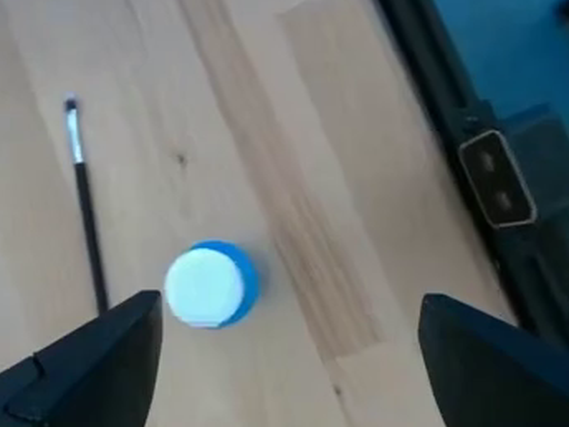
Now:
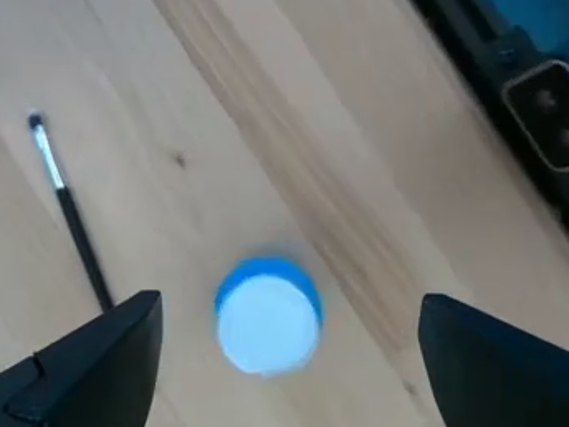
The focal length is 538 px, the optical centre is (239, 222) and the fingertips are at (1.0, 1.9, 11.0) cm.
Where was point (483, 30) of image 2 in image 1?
[457, 99]
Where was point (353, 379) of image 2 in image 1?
[290, 374]
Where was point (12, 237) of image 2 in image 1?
[31, 197]
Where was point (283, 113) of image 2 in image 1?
[276, 138]
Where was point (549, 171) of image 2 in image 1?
[490, 227]
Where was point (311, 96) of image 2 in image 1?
[302, 128]
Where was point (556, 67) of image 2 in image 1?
[493, 135]
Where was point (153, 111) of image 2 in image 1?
[168, 115]
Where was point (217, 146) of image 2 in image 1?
[215, 154]
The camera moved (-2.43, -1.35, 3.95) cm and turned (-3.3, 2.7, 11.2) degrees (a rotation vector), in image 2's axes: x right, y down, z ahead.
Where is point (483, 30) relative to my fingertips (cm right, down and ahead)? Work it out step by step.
In image 1: (457, 99)
Lens distortion: small
With the camera's turn undone = (457, 99) rotated by (3.3, -2.7, -11.2) degrees = (401, 31)
Disparity in x = 401 - 483 = -82 px
Pixels from centre = 401 - 239 = 162 px
Depth = (focal length × move right - pixels from centre × move ahead) / disparity = (538 × (-2.43) - 162 × 3.95) / (-82) = (-1307.34 - 639.9) / (-82) = -1947.24 / (-82) = 23.7 cm
Right of the camera = (x - centre x) × depth / focal length = (483 - 239) × 23.7 / 538 = 10.7 cm
Down from the camera = (y - centre y) × depth / focal length = (30 - 222) × 23.7 / 538 = -8.5 cm
From the fingertips = (right, down, depth) - fingertips = (10.7, -8.5, 23.7) - (1.0, 1.9, 11.0) = (9.7, -10.4, 12.7) cm
Between the fingers? no
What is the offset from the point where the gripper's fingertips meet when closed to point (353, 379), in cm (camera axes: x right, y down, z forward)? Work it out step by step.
In image 1: (290, 374)
Lens distortion: small
With the camera's turn undone = (290, 374) rotated by (3.3, -2.7, -11.2) degrees = (289, 331)
Disparity in x = 289 - 353 = -64 px
Pixels from centre = 289 - 239 = 50 px
Depth = (focal length × move right - pixels from centre × move ahead) / disparity = (538 × (-2.43) - 50 × 3.95) / (-64) = (-1307.34 - 197.5) / (-64) = -1504.84 / (-64) = 23.5 cm
Right of the camera = (x - centre x) × depth / focal length = (353 - 239) × 23.5 / 538 = 5.0 cm
Down from the camera = (y - centre y) × depth / focal length = (379 - 222) × 23.5 / 538 = 6.9 cm
From the fingertips = (right, down, depth) - fingertips = (5.0, 6.9, 23.5) - (1.0, 1.9, 11.0) = (4.0, 5.0, 12.5) cm
Between the fingers? no
